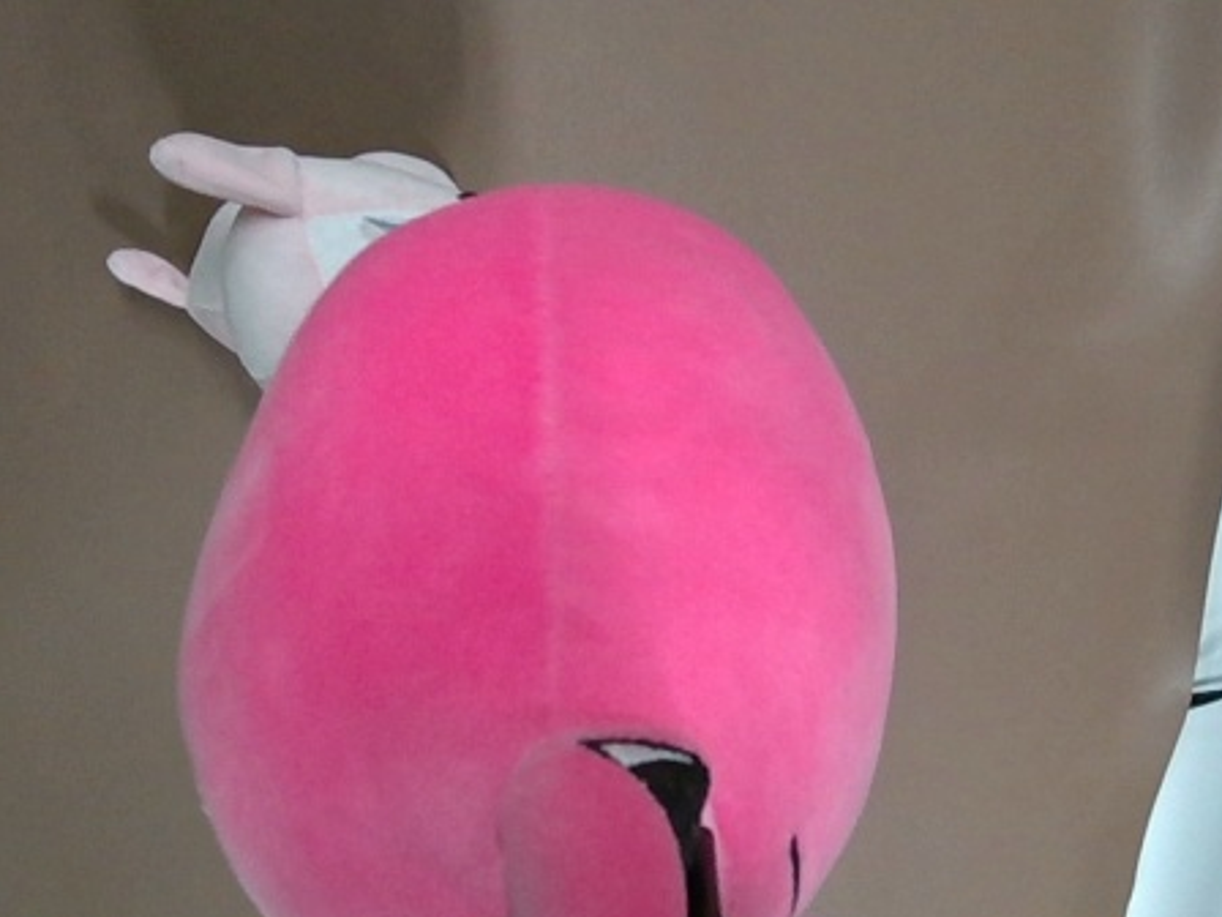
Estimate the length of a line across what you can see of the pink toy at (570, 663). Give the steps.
Real span ≈ 12.5 cm
Edge pixels: (240, 454), (844, 837)
Apparent span = sqrt((844 - 240)^2 + (837 - 454)^2) = 715 px
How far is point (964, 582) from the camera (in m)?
0.673
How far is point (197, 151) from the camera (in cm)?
31.5
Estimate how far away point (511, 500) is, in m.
0.167
